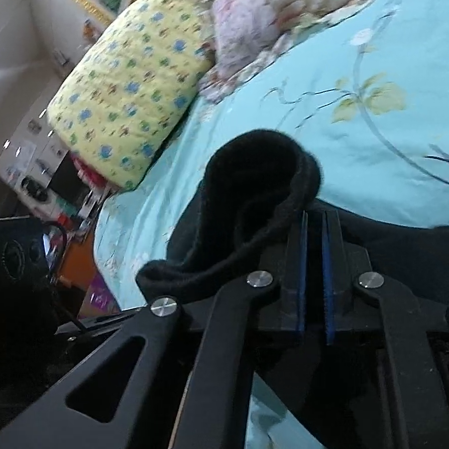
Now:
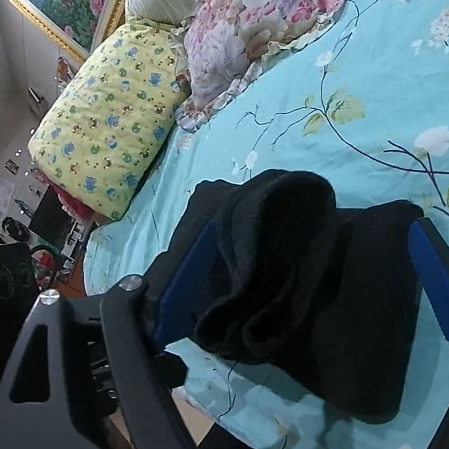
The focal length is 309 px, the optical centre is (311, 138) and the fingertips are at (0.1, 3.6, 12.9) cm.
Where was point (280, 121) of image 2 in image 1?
[308, 102]
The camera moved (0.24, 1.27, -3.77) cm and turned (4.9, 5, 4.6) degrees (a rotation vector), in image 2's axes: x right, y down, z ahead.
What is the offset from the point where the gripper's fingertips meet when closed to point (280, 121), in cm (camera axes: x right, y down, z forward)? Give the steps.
Same point in image 1: (308, 102)
Lens distortion: small
Without the rotation = (308, 102) rotated by (-4.9, -5, -4.6) degrees = (279, 130)
Disparity in y = 130 - 121 = 9 px, too small to triangulate
Depth ~ 38.8 cm
Right of the camera = (x - centre x) * depth / focal length = (280 - 311) * 38.8 / 309 = -3.9 cm
Down from the camera = (y - centre y) * depth / focal length = (121 - 138) * 38.8 / 309 = -2.1 cm
From the fingertips = (right, down, depth) - fingertips = (-3.9, -2.1, 38.8) - (0.1, 3.6, 12.9) = (-4.0, -5.7, 25.9) cm
Is that point where the fingertips would close? no
